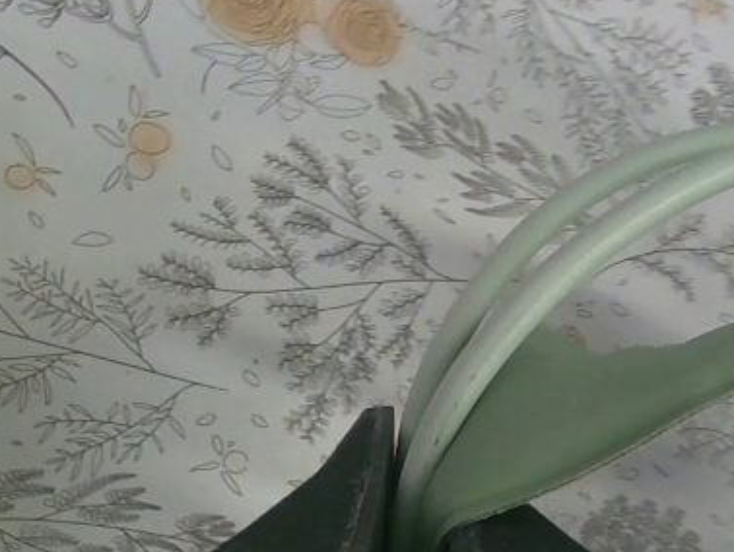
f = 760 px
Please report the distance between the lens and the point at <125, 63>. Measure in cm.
26.8 cm
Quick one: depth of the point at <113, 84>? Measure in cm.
26.6 cm
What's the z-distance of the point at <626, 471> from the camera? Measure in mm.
299 mm
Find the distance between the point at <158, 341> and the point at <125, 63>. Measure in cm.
9.4 cm
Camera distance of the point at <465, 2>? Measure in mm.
301 mm
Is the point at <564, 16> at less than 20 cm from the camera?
nope
